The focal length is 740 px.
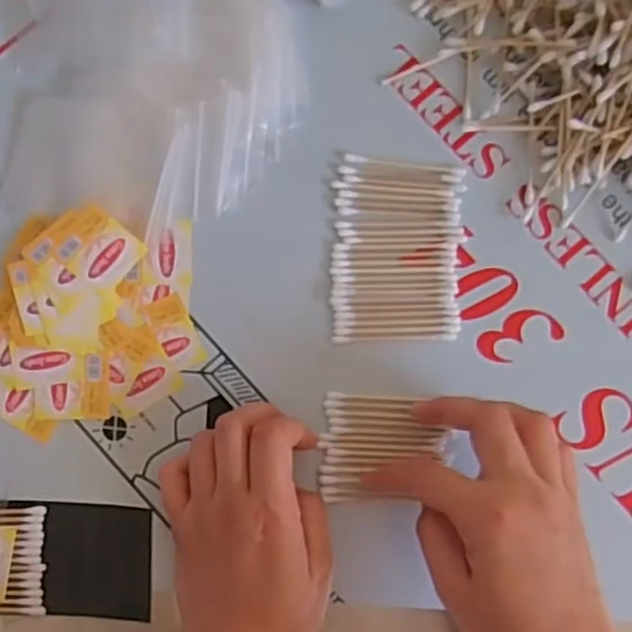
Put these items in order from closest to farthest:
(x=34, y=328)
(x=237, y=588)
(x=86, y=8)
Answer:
(x=237, y=588) → (x=34, y=328) → (x=86, y=8)

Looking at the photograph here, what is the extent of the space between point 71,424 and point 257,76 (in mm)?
228

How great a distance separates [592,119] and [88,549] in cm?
37.4

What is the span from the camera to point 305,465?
415 mm

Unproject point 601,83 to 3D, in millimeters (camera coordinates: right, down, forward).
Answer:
(157, -128, 437)

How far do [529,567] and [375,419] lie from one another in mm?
120

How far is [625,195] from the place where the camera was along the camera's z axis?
45.9 centimetres

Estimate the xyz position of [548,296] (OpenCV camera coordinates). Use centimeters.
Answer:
(13.5, -1.0, 44.5)

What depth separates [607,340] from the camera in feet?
1.461

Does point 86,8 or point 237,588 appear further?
point 86,8

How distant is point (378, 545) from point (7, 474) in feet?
0.703

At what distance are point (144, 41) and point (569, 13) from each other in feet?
0.802

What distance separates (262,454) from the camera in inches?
14.38

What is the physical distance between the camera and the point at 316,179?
1.469 feet

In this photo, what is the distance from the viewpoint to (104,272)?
416 millimetres

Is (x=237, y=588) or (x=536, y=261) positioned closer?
(x=237, y=588)

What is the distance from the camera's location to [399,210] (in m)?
0.443

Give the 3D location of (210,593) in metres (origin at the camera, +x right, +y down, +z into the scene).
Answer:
(-0.054, 0.143, 0.367)

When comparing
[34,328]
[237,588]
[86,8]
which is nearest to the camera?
[237,588]

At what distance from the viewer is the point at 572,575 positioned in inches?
13.42

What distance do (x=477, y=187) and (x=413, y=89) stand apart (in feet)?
0.233

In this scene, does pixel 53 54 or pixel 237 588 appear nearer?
pixel 237 588

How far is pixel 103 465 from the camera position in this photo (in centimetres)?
40.6
